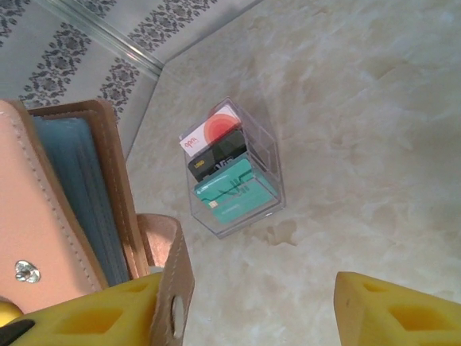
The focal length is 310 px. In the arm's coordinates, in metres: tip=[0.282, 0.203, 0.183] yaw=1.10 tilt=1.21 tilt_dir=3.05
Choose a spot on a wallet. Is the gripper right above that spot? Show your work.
Wallet: at (76, 241)
Where the gripper would land: (442, 336)
Error right in the picture ≈ -0.026 m
Error up in the picture ≈ 0.009 m
Picture right, in the arm's axes = (cos(yaw), sin(yaw)) = (cos(1.10), sin(1.10)) = (0.454, 0.891)
Picture up, in the arm's axes = (-sin(yaw), cos(yaw)) = (-0.891, 0.454)
Move = error right * picture right + error up * picture up = -0.026 * (0.454, 0.891) + 0.009 * (-0.891, 0.454) = (-0.020, -0.019) m
Goal = tip + move = (0.282, 0.203) + (-0.020, -0.019) = (0.262, 0.184) m
Length of the move = sqrt((-0.020)^2 + (-0.019)^2) = 0.028 m
Lined up (within 0.02 m)? 0.028 >= 0.02, so no
